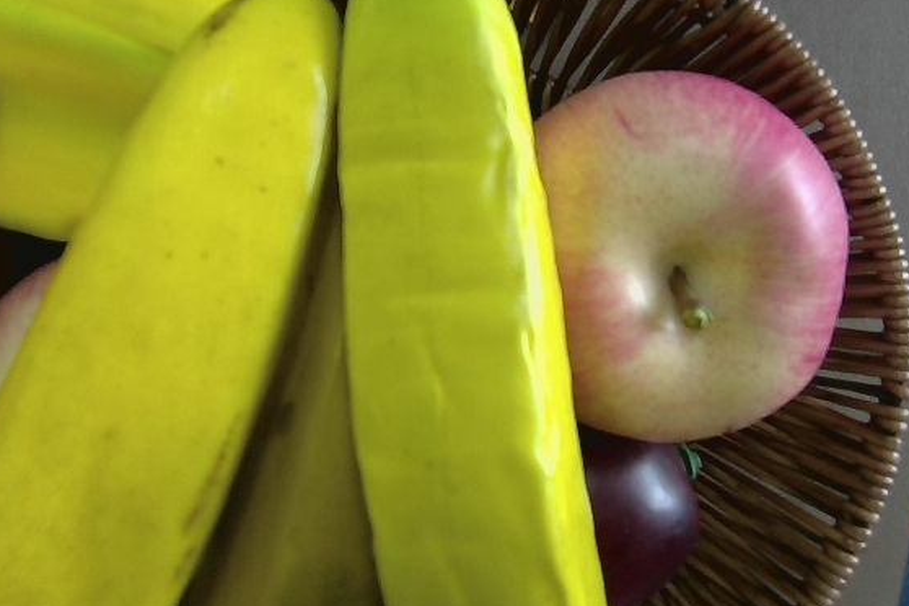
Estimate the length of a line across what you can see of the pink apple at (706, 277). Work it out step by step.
True size ≈ 7.5 cm
Endpoints: (675, 72), (729, 430)
Apparent size = √((729 − 675)² + (430 − 72)²) = 362 px
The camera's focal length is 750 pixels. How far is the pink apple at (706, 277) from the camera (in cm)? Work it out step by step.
Depth = focal length × true size ÷ apparent size = 750 × 7.5 ÷ 362 = 15.5 cm
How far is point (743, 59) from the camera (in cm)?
18.8
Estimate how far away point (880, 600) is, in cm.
24.2
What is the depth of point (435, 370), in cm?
10.4
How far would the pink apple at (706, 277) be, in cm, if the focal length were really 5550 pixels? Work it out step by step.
Depth = focal length × true size ÷ apparent size = 5550 × 7.5 ÷ 362 = 115.0 cm
